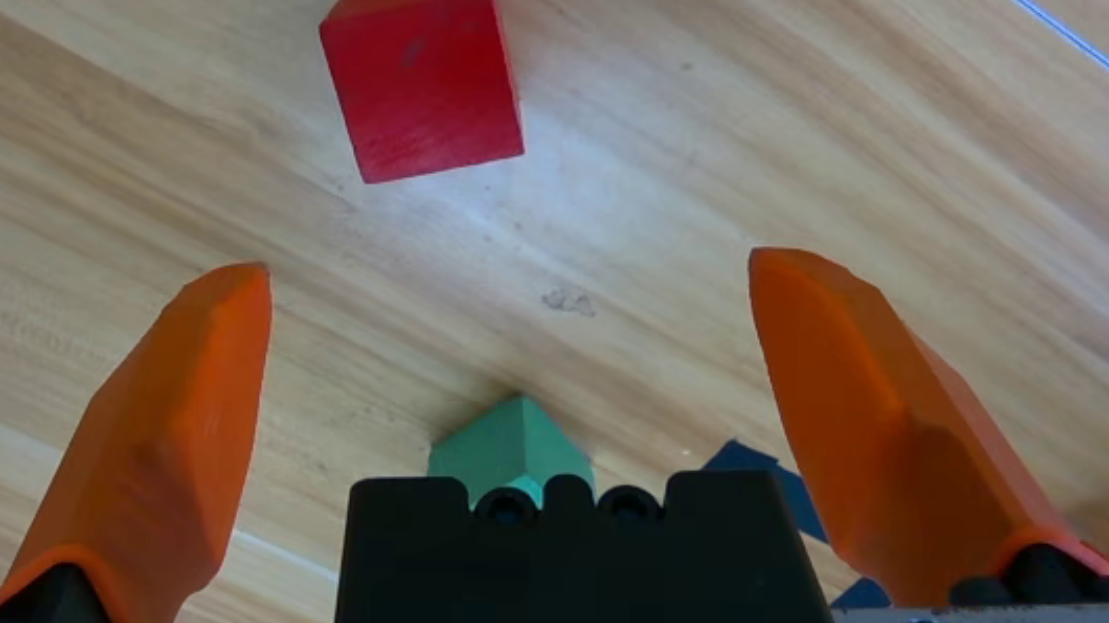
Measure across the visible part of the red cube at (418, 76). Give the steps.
True size: about 4.0 cm
Opposite edges: (335, 93), (510, 58)
Size in the image = sqrt((510 - 335)^2 + (93 - 58)^2) = 178 px
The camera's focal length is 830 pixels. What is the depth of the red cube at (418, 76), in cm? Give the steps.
Distance = focal length * true size / size in the image = 830 * 4.0 / 178 = 18.7 cm
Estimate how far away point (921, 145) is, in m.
0.23
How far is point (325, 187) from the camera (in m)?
0.24
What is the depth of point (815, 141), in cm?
23.3
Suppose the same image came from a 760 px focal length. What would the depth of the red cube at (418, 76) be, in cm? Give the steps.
Distance = focal length * true size / size in the image = 760 * 4.0 / 178 = 17.1 cm
